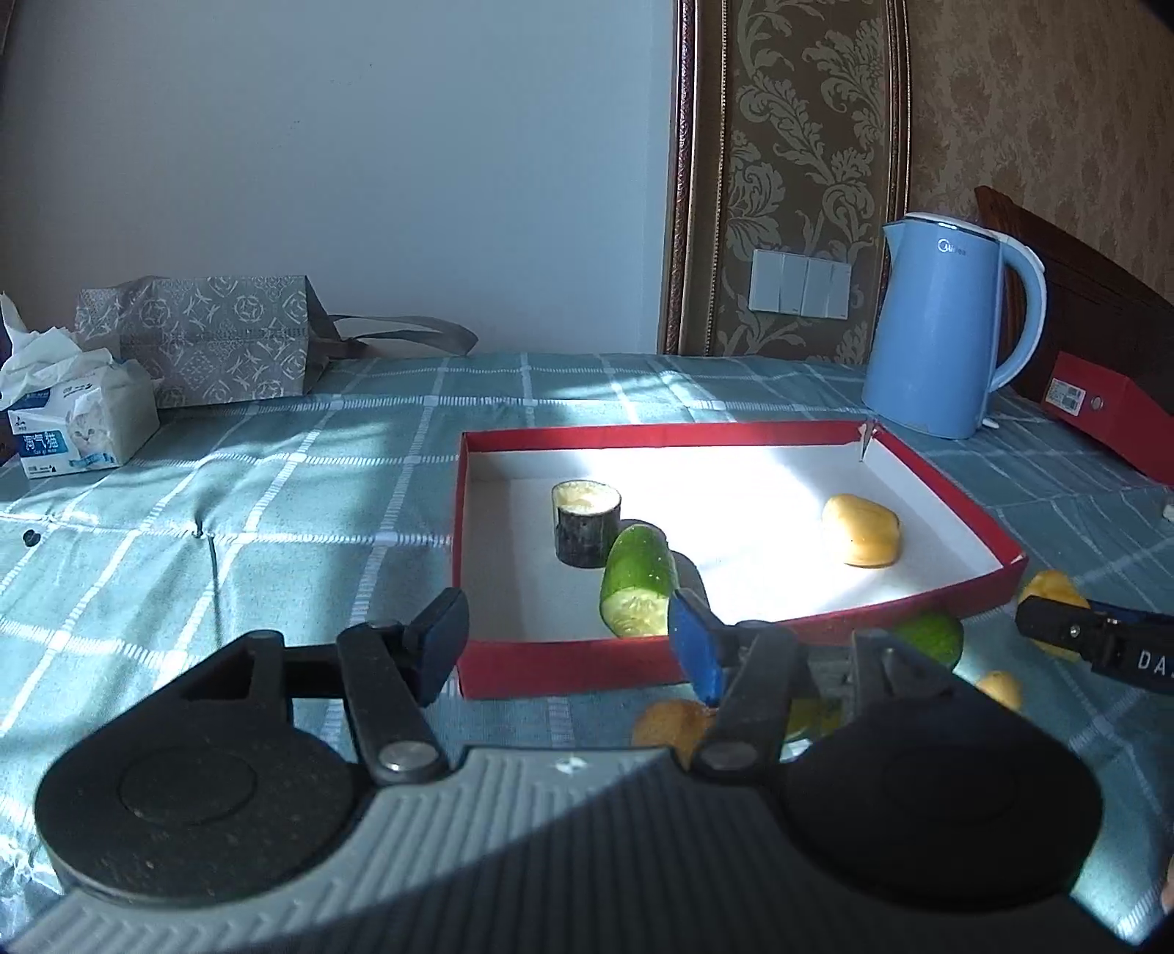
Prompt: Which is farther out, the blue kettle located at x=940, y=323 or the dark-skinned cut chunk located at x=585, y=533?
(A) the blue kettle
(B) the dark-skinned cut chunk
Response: (A) the blue kettle

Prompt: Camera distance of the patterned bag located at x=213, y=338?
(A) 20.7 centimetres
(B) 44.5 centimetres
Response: (B) 44.5 centimetres

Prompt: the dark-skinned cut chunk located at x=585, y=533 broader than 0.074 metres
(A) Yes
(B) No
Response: (B) No

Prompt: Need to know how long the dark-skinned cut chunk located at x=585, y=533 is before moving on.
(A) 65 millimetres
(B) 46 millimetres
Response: (B) 46 millimetres

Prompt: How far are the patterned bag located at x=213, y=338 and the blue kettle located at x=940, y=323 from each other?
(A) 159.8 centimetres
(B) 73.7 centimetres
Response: (B) 73.7 centimetres

